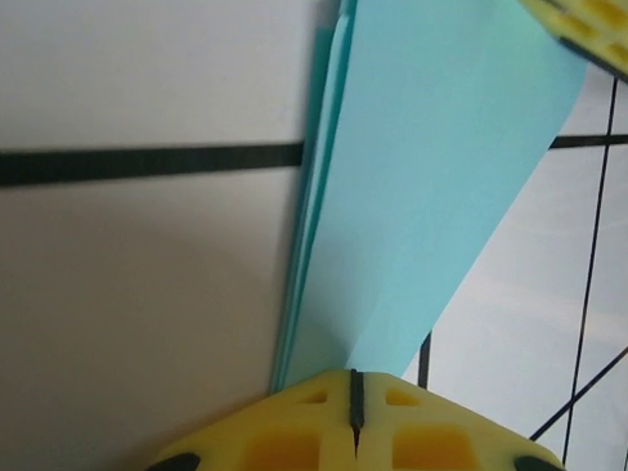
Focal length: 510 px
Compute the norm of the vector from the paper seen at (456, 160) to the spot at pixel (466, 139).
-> 0.6 centimetres
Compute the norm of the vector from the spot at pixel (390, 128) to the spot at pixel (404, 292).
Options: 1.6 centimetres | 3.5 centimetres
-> 3.5 centimetres
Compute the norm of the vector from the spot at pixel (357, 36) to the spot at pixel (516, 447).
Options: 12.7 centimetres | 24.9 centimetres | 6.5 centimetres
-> 6.5 centimetres
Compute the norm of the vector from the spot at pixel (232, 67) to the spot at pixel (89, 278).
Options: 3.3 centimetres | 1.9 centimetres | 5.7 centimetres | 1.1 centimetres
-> 3.3 centimetres
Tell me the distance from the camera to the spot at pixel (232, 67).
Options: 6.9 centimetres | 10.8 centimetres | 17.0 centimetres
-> 6.9 centimetres
